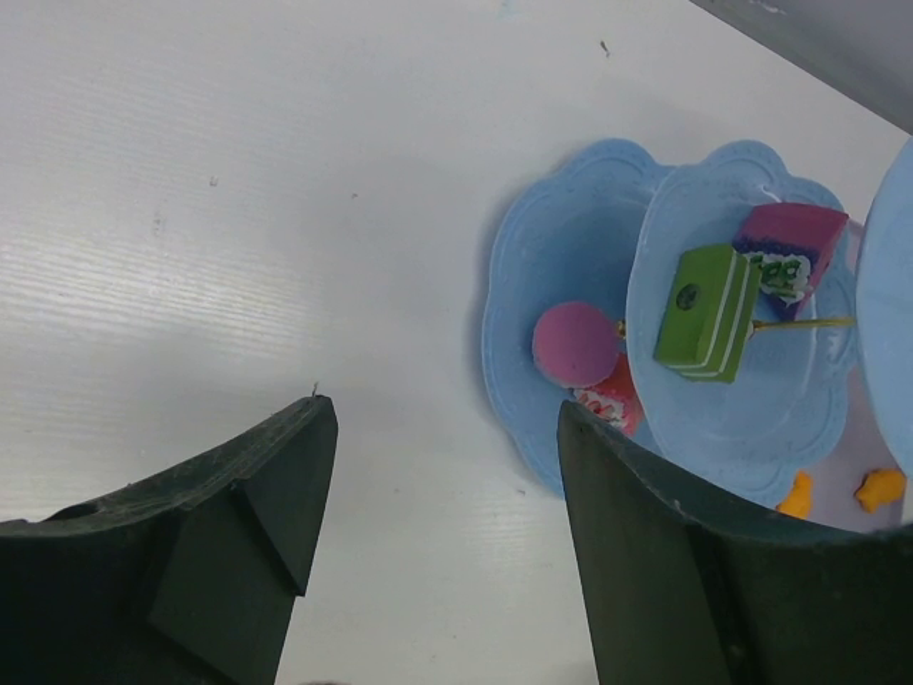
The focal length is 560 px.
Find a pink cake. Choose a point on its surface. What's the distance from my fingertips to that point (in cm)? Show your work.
Where the fingertips would meet: at (445, 408), depth ≈ 15.0 cm
Pink cake: at (791, 239), depth ≈ 29.8 cm
Forward = object depth - fingertip depth = 29.8 - 15.0 = 14.8 cm
Right of the fingertips ≈ 18.1 cm
Down from the fingertips ≈ -7.5 cm
Straight-line distance = sqrt(forward^2 + right^2 + down^2) = sqrt(14.8^2 + 18.1^2 + (-7.5)^2) = 24.6 cm
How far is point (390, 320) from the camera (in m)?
0.336
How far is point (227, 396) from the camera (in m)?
0.296
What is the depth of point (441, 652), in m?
0.357
